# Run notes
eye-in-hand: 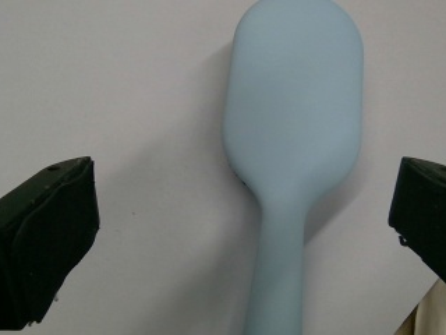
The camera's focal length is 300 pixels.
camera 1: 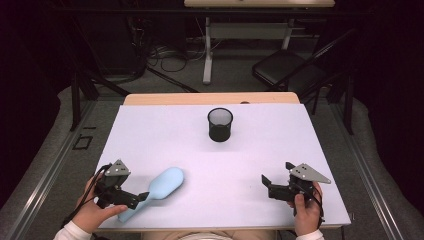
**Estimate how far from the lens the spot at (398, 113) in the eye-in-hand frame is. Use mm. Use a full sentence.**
The distance between the lens and the spot at (398, 113) in the eye-in-hand frame is 197 millimeters.

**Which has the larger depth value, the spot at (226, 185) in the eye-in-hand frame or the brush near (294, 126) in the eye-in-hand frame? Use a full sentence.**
Comparing how far the spot at (226, 185) in the eye-in-hand frame and the brush near (294, 126) in the eye-in-hand frame are from the camera, the farther is the spot at (226, 185) in the eye-in-hand frame.

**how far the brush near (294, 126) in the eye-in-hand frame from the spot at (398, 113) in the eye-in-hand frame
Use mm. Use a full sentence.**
From the brush near (294, 126) in the eye-in-hand frame to the spot at (398, 113) in the eye-in-hand frame it is 94 millimeters.

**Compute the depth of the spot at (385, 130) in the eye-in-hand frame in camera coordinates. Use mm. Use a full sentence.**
The picture puts the spot at (385, 130) in the eye-in-hand frame at a depth of 192 millimeters.

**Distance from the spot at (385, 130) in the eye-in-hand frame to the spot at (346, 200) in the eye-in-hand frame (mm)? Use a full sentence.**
The distance of the spot at (346, 200) in the eye-in-hand frame from the spot at (385, 130) in the eye-in-hand frame is about 56 millimeters.

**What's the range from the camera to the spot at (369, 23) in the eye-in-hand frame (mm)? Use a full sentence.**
The spot at (369, 23) in the eye-in-hand frame sits 220 millimeters from the camera.

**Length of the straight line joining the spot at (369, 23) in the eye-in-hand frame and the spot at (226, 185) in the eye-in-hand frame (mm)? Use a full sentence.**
The distance from the spot at (369, 23) in the eye-in-hand frame to the spot at (226, 185) in the eye-in-hand frame is 163 millimeters.

